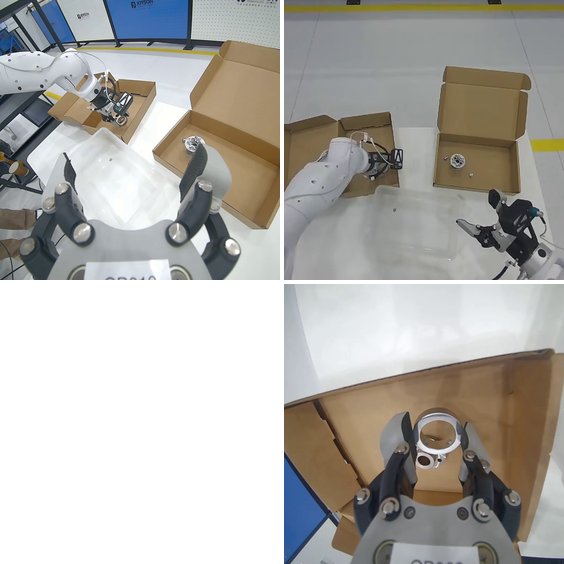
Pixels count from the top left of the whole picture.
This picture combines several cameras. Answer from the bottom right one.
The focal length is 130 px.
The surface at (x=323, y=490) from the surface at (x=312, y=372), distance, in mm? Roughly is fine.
188 millimeters
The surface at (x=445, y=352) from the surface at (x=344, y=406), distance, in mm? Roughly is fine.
163 millimeters
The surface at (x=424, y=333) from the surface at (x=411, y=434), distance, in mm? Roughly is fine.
104 millimeters
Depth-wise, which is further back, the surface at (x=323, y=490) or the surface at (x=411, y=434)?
the surface at (x=323, y=490)
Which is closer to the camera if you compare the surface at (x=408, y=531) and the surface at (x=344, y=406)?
the surface at (x=408, y=531)
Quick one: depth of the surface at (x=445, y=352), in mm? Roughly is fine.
131 millimeters
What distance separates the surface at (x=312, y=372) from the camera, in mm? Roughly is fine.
185 millimeters
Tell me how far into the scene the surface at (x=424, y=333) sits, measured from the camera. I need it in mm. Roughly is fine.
129 millimeters
